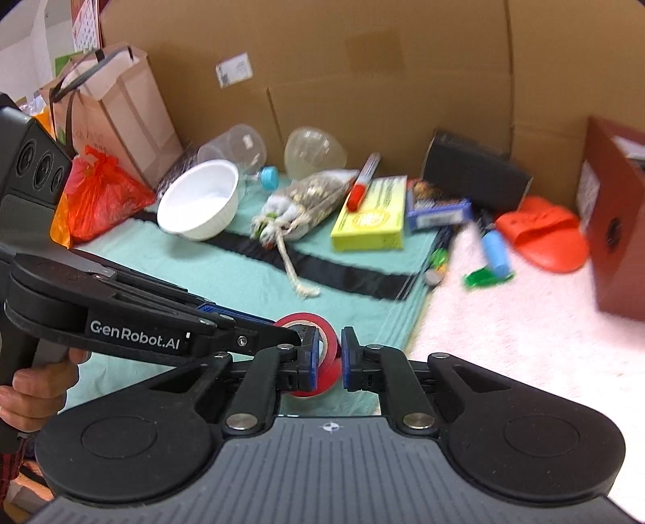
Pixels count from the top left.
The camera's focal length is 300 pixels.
Give me the depth of the white bowl seen at (200, 199). Use metres. Format: JSON
=> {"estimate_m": 0.378}
whats closer to the camera the drawstring pouch seen at (306, 201) or the black box seen at (476, 175)
Format: JSON
=> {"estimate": "black box"}
The point at (319, 85) — depth, in metres? Format: JSON
=> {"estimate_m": 0.356}
is the camera less than 0.1 meters away from the orange slipper seen at (542, 233)
Format: JSON
=> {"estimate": false}
